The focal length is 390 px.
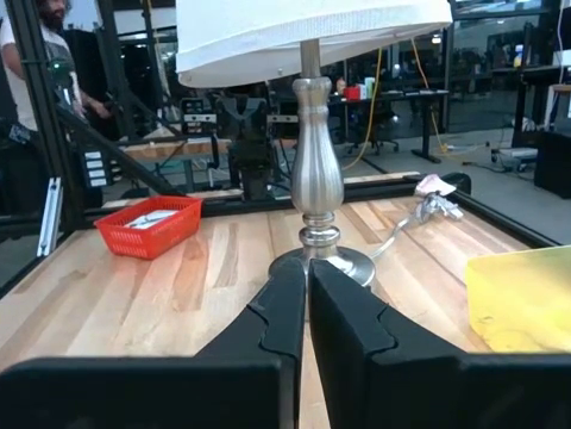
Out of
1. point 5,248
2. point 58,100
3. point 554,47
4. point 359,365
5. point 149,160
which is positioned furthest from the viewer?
point 554,47

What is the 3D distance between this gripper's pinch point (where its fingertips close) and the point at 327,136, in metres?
0.32

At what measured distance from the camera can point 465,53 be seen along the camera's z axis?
4.33 metres

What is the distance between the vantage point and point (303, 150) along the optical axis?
0.41 meters

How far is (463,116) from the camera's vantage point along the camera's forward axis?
4.53 metres

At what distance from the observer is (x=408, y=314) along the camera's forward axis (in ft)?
1.37

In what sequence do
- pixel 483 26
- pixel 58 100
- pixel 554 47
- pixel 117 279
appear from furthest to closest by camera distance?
pixel 483 26
pixel 554 47
pixel 58 100
pixel 117 279

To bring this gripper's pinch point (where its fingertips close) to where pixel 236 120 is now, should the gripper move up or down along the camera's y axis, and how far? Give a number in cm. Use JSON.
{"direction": "up", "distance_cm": 16.0}

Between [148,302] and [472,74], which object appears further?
[472,74]

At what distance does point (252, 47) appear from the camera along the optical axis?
0.28 metres

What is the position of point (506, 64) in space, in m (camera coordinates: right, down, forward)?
(2.437, -1.652, 4.301)

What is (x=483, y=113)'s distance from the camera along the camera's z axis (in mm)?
4500

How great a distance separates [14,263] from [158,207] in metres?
2.47

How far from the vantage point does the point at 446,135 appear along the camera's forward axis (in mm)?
4600

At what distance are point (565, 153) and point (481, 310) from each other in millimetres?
3264

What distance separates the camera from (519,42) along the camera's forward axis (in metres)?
4.22

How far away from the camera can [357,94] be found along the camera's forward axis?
412.8cm

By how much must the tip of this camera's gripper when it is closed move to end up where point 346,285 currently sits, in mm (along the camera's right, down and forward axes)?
(6, -3, -22)

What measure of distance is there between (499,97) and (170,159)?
163.03 inches

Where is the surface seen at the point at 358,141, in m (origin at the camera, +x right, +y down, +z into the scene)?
(0.835, -0.839, 4.462)

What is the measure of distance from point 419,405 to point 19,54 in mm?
795

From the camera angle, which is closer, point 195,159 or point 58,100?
point 58,100

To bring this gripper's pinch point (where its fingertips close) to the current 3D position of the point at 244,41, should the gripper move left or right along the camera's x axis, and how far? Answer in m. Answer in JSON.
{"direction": "left", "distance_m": 0.038}

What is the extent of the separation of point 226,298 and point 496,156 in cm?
423.0

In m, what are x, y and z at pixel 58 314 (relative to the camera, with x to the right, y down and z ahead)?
(-0.275, 0.120, 0.460)

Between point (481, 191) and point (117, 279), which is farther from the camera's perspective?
point (481, 191)

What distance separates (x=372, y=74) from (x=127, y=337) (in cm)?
433.9
